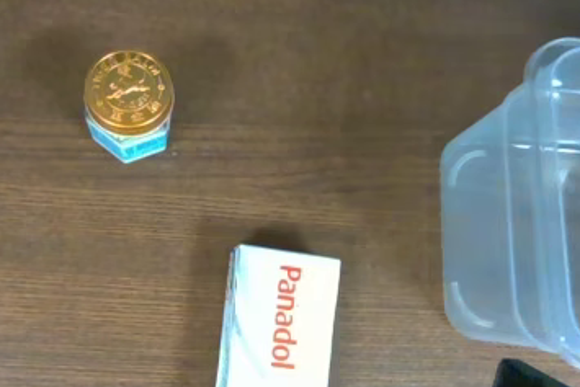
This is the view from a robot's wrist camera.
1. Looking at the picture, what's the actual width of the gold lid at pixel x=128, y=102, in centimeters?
3.9 centimeters
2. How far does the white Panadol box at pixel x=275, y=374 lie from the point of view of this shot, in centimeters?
23.8 centimeters
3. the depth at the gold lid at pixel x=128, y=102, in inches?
9.4 inches
